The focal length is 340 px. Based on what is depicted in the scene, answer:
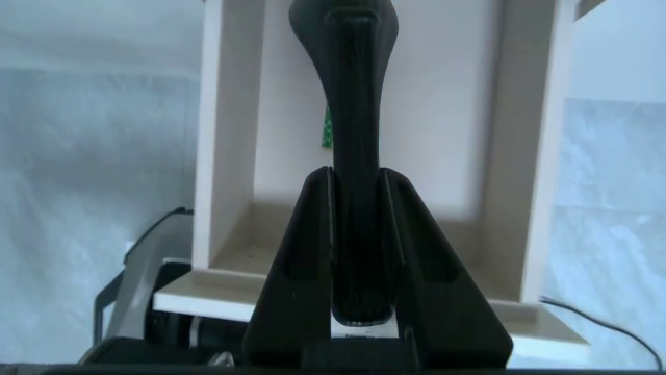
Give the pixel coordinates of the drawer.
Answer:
(224, 135)

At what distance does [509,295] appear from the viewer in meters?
0.34

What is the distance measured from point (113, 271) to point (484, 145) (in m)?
1.00

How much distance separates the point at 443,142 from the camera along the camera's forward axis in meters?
0.43

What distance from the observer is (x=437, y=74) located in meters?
0.42

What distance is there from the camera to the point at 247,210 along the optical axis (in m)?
0.44

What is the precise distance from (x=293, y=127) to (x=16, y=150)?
93.4cm

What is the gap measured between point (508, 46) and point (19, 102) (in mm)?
1150

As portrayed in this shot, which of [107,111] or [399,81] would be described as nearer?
[399,81]

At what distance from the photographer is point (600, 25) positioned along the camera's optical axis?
13.68 inches

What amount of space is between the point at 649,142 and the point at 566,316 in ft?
1.47

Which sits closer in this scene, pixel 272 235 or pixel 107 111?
pixel 272 235

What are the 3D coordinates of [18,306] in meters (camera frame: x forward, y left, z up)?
(1.008, 0.938, -0.360)

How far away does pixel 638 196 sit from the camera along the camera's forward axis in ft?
2.49

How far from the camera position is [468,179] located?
0.43m

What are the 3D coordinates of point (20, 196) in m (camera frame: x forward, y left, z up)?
(0.934, 0.865, -0.028)

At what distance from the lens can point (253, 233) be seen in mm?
472

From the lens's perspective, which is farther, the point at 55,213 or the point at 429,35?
the point at 55,213
